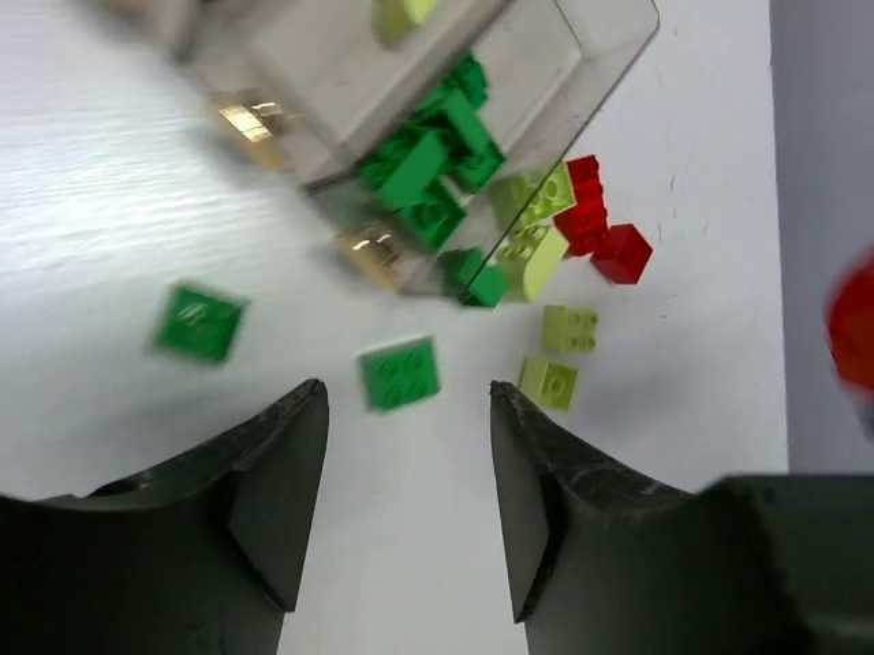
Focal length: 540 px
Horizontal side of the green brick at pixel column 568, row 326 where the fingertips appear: left
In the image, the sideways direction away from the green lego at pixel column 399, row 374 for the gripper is right.
